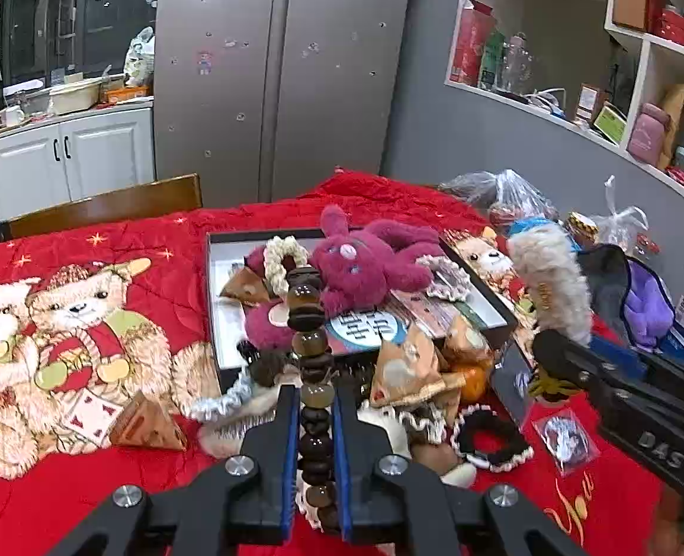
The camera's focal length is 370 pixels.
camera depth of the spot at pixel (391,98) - 52.6 inches
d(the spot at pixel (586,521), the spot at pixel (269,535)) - 12.5 inches
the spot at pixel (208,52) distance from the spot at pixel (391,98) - 28.6 inches
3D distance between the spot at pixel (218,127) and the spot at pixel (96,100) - 33.1 inches
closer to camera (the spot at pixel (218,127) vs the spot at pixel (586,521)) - The spot at pixel (586,521)
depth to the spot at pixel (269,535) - 2.3 inches
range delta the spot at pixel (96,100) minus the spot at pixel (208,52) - 13.4 inches
